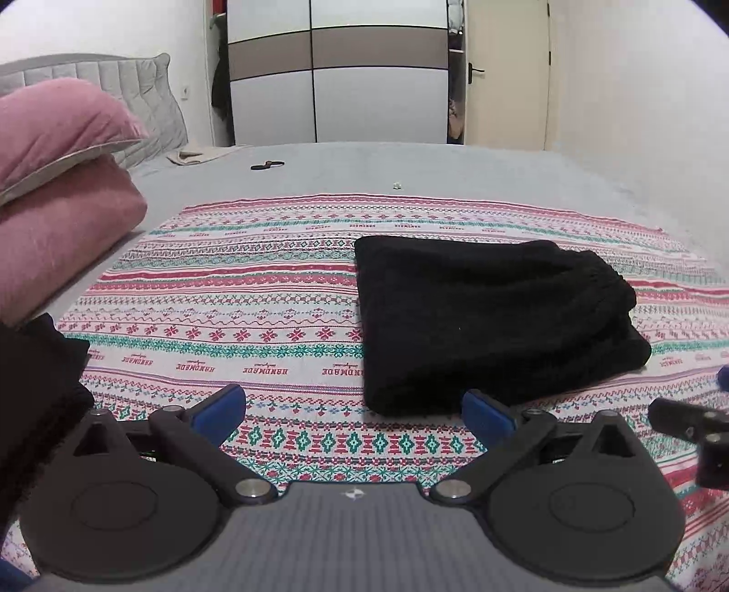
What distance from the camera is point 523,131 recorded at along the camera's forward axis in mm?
2119

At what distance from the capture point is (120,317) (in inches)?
11.02

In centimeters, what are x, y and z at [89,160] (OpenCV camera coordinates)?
(-38.6, -21.0, 34.0)

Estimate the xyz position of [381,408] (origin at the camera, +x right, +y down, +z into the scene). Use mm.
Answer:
(14, 61, 198)

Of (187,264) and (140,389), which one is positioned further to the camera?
(187,264)

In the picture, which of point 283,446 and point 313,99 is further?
point 313,99

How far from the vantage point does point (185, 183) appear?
728 millimetres

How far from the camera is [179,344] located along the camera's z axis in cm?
25.0

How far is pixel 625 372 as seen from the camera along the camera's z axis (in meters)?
0.21

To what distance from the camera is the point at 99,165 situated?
357 mm

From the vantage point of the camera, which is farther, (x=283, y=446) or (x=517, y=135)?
(x=517, y=135)

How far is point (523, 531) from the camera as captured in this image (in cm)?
4.4

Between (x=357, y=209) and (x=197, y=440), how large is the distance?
1.396 ft

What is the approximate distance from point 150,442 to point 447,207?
1.517ft

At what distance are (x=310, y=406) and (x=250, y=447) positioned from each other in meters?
0.05

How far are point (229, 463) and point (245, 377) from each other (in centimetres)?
16.6

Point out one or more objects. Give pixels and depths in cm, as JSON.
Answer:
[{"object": "patterned blanket", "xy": [255, 292], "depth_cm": 30.8}, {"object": "bed", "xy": [410, 169], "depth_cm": 66.9}, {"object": "wardrobe", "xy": [337, 77], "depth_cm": 173.3}]

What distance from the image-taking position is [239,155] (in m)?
1.00
